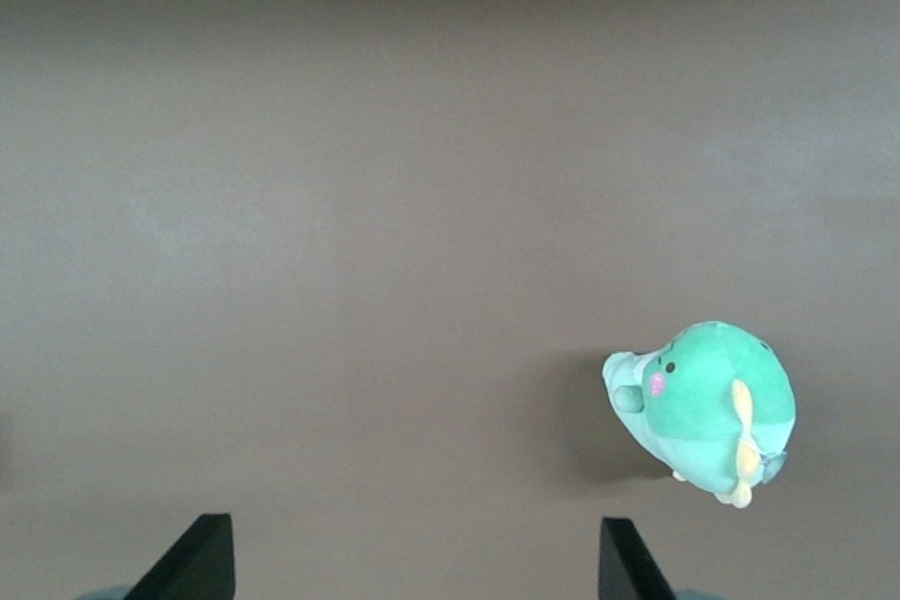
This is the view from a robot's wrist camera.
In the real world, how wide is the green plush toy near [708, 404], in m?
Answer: The green plush toy near [708, 404]: about 0.112 m.
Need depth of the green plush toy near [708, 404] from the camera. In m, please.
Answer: The depth is 0.426 m.
